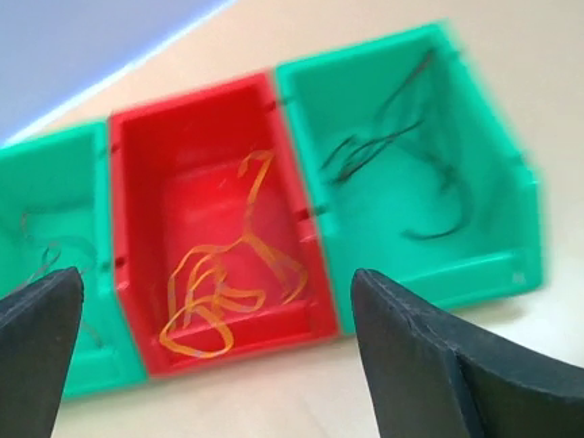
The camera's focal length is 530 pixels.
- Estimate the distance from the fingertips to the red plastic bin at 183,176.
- about 28.6 centimetres
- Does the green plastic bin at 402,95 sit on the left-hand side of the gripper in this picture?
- no
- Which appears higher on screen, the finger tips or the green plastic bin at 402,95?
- the green plastic bin at 402,95
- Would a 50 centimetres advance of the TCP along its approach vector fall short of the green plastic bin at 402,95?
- no
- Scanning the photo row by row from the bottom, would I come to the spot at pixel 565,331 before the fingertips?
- yes
